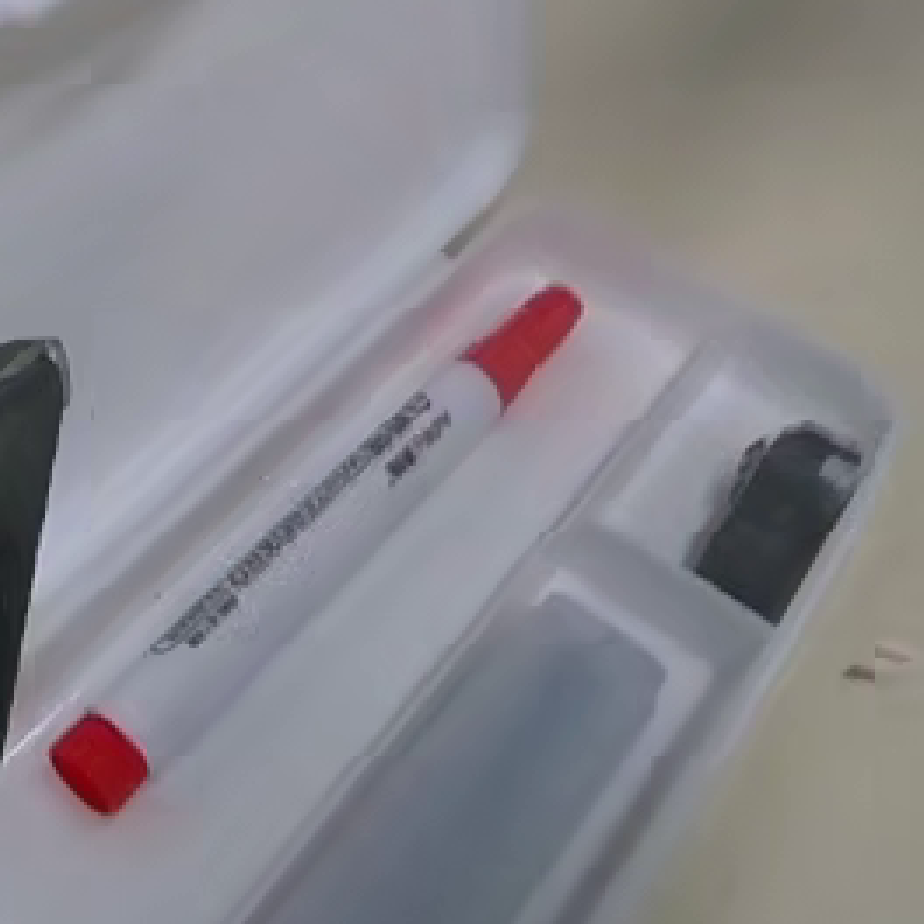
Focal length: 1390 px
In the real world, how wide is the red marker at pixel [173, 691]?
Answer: 0.6 in
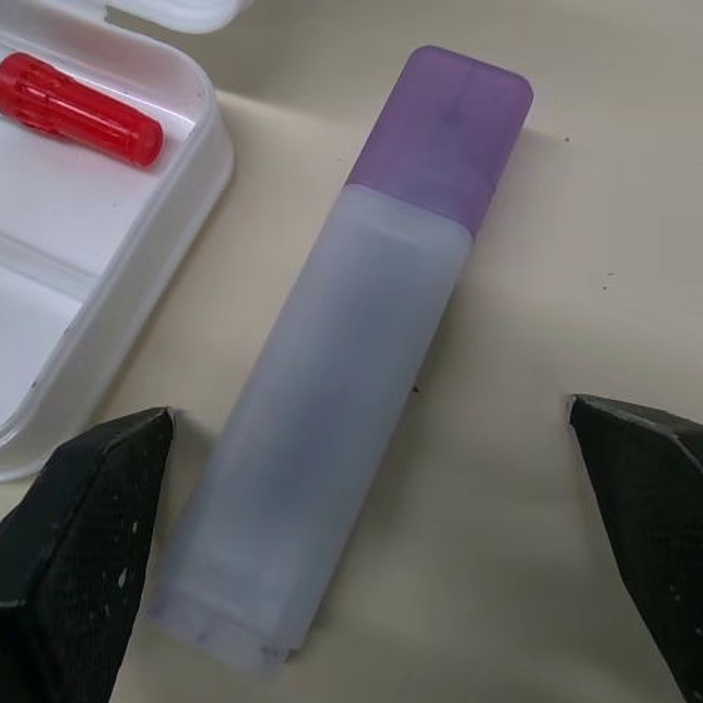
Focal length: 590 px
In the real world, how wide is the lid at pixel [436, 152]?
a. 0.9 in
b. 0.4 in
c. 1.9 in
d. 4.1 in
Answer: a.
